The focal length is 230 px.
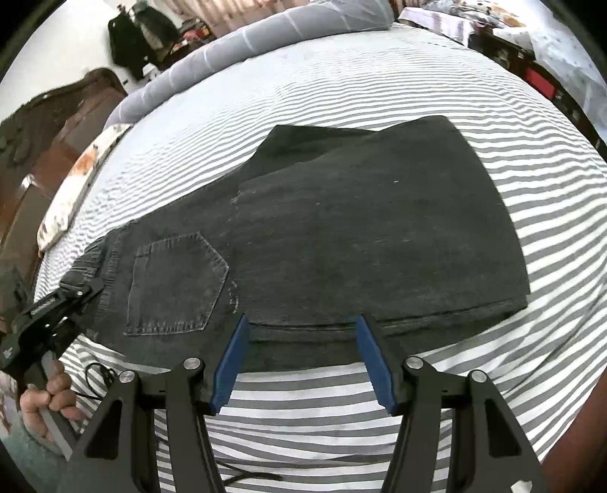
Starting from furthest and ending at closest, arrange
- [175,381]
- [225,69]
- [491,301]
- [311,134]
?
[225,69]
[311,134]
[491,301]
[175,381]

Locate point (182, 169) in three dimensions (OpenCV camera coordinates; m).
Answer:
(-0.201, -0.148, 0.339)

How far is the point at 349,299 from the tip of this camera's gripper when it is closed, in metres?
0.05

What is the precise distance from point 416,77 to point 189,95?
0.76 m

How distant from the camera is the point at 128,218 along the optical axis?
33.7 cm

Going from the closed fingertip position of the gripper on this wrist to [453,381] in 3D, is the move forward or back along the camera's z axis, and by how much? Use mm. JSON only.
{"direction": "back", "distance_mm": 67}

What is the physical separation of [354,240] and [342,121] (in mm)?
191

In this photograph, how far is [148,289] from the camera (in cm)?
22.8

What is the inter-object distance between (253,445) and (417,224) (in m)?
0.25

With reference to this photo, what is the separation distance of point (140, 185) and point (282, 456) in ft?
1.67

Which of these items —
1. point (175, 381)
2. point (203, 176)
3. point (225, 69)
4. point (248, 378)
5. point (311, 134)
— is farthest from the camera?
point (225, 69)

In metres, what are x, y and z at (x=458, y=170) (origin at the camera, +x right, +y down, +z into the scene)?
(0.154, -0.084, 0.176)

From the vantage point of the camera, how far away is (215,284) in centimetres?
20.8

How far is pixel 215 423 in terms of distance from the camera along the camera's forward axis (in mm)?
181

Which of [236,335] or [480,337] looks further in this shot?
[480,337]

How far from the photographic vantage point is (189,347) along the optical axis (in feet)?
0.62

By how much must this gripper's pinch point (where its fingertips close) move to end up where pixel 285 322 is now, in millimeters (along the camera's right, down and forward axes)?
(-13, 14, 46)

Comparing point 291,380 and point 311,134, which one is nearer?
point 291,380

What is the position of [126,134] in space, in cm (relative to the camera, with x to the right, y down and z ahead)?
(-82.9, -58.6, 76.3)

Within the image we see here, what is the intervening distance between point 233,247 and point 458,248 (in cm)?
20.1

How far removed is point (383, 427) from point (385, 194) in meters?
0.20

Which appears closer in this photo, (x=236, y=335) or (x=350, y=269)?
(x=236, y=335)

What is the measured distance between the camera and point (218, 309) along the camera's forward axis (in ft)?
0.65

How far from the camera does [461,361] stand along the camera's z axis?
0.13m

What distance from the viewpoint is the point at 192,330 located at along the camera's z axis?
19.5cm

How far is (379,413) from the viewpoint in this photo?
147 mm

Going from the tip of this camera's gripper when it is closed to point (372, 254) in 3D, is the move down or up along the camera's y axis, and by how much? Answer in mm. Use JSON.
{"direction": "up", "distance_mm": 38}
